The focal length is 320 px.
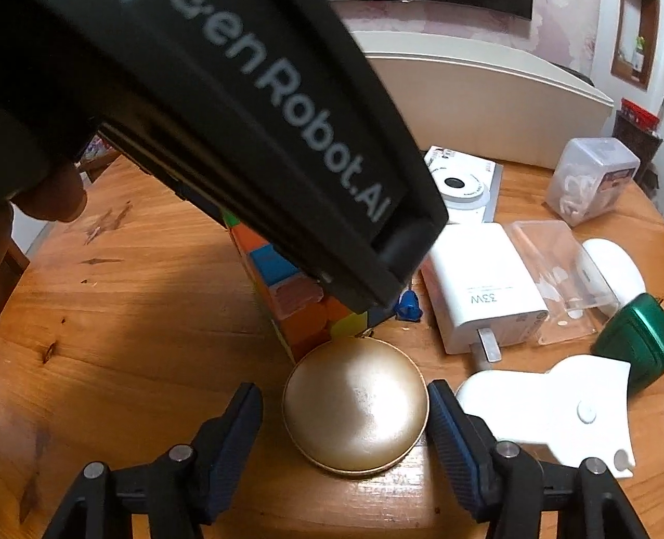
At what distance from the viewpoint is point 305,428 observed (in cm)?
9.7

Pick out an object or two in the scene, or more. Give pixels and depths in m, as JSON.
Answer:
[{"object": "cube", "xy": [288, 296], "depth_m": 0.091}, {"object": "round gold disc", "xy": [356, 405], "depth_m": 0.100}]

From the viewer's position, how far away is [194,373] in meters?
0.13

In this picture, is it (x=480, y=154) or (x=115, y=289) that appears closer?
(x=115, y=289)

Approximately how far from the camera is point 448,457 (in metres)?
0.08

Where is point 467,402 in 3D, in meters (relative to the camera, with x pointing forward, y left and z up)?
(0.096, -0.046, -0.044)

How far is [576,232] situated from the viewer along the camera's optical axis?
17.2 centimetres

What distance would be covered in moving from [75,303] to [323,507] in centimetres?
20.0

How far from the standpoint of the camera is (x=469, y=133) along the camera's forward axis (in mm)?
220

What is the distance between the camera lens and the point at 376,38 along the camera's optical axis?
0.34 m

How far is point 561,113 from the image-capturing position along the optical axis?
18.1 centimetres

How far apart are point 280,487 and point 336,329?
6.2 cm

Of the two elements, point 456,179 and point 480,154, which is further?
point 480,154

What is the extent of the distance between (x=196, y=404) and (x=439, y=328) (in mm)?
110

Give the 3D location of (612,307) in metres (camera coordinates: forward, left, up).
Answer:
(0.117, -0.143, -0.015)

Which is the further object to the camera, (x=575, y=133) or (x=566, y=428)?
(x=575, y=133)

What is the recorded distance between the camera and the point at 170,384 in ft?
0.41

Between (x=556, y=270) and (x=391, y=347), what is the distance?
3.81 inches
